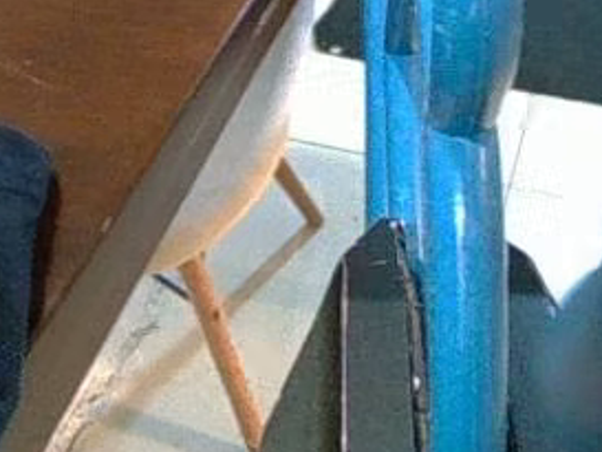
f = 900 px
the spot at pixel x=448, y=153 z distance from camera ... 6.4 cm.
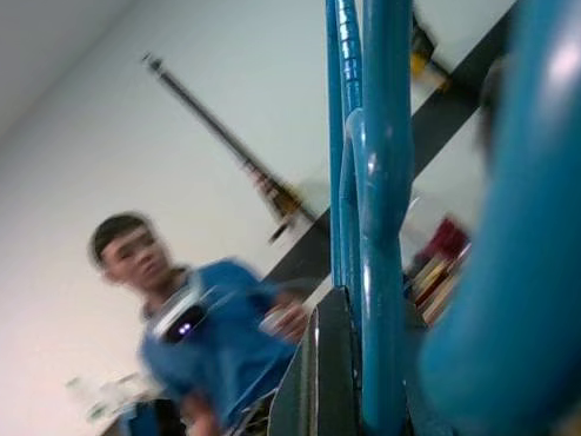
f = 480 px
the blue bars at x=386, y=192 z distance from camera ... 6.2 cm.
